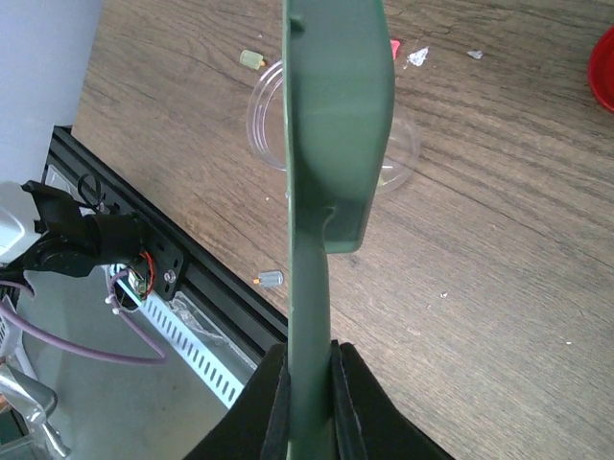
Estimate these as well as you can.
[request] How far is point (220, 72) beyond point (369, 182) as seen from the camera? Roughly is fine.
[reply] 12 inches
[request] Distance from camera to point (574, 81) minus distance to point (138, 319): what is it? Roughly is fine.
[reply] -10 inches
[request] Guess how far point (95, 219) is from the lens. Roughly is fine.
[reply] 17 inches
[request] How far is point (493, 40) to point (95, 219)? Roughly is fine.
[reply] 17 inches
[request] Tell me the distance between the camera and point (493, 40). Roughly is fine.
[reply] 10 inches
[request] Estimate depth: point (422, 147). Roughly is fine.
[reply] 11 inches
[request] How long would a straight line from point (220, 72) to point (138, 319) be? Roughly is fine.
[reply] 13 inches
